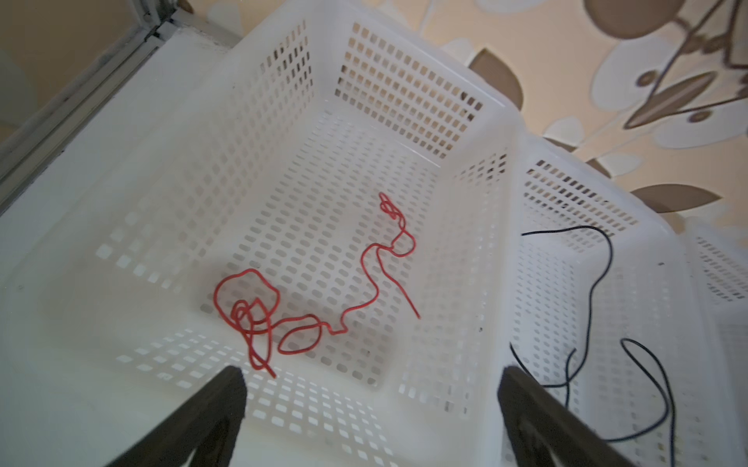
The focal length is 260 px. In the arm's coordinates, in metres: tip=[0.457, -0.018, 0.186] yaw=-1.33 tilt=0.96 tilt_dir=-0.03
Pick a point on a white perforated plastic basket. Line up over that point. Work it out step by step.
White perforated plastic basket: at (333, 112)
Going straight down, the gripper lands at: (304, 374)
Offset right in the image: about 0.005 m
Offset up in the image: about 0.279 m
Image right, in the arm's axes = (cos(yaw), sin(yaw)) = (cos(-1.33), sin(-1.33)) = (0.238, -0.971)
Image up, in the arm's axes = (-sin(yaw), cos(yaw)) = (0.971, 0.238)
Move = offset right * image right + offset up * image up = 0.005 * (0.238, -0.971) + 0.279 * (0.971, 0.238) = (0.272, 0.062) m
Target = tip + move = (0.457, -0.018) + (0.272, 0.062) = (0.729, 0.044) m
Distance to move = sqrt(0.272^2 + 0.062^2) = 0.279 m
Lined up to begin with (within 0.02 m)? 0.279 >= 0.02, so no
